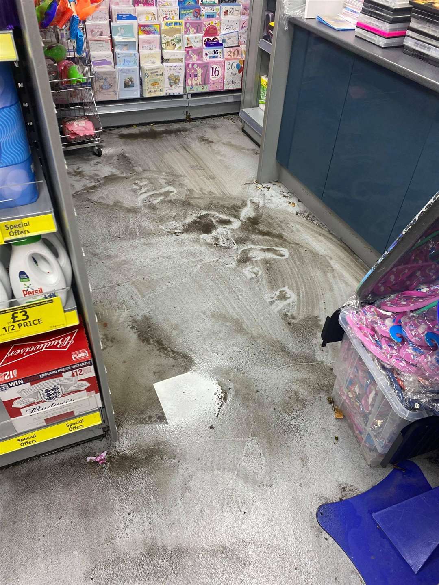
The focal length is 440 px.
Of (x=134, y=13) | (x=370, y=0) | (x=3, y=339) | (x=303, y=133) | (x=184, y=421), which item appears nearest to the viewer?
(x=3, y=339)

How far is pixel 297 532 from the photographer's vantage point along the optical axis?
1.67 meters

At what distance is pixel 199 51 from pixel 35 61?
149 inches

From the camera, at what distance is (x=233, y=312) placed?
258 centimetres

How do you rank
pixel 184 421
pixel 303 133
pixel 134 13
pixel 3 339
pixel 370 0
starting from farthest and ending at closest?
pixel 134 13, pixel 303 133, pixel 370 0, pixel 184 421, pixel 3 339

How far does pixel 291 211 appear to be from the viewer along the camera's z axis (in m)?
3.46

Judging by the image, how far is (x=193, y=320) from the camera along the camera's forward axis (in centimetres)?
251

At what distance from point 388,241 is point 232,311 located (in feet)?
3.40

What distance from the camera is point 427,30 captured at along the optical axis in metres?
2.29

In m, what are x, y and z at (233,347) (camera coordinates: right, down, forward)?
(0.07, 0.30, 2.37)

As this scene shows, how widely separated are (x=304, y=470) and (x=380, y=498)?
1.01 ft

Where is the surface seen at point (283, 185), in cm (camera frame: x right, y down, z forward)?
(54, -90, 376)

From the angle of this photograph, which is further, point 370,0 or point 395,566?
point 370,0

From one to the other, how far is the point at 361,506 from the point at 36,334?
1390mm

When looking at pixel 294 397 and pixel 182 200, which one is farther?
pixel 182 200

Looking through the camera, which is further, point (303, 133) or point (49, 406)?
point (303, 133)

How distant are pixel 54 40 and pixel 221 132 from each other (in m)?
1.76

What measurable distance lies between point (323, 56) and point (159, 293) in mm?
1820

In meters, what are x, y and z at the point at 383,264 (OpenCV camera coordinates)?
(0.59, -0.10, 1.61)

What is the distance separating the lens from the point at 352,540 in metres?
1.65

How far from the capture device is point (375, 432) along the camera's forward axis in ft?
5.86

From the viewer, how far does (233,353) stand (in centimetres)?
234

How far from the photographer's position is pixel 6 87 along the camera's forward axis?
1169 millimetres
